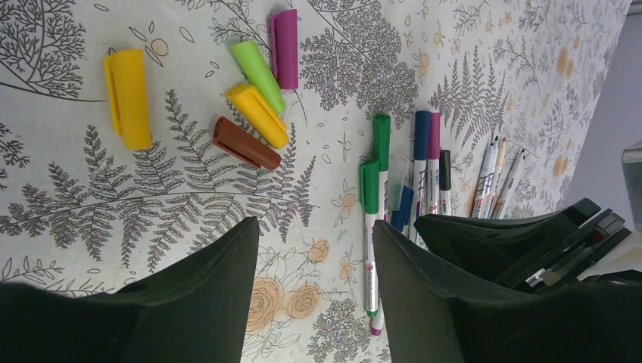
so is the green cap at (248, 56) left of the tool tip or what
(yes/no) Yes.
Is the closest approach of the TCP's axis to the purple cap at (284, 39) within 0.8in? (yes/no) No.
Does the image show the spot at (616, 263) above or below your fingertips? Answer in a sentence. The spot at (616, 263) appears below the fingertips in the image.
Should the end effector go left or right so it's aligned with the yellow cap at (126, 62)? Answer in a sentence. In this image, the yellow cap at (126, 62) sits on the gripper's left.
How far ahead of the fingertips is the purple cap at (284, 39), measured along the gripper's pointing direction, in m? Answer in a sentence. Only counting the approach direction, the purple cap at (284, 39) is forward of the fingertip plane by 0.090m.
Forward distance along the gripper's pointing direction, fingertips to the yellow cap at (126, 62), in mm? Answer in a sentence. The forward offset of the yellow cap at (126, 62) from the gripper's fingertips along the gripper's axis is 41mm.
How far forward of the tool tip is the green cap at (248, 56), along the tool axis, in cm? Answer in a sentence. Depth-wise, along the approach, the green cap at (248, 56) lies in front of the fingers by 7.2cm.
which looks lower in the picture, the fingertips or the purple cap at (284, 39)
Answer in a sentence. In the picture, the fingertips appear lower than the purple cap at (284, 39).
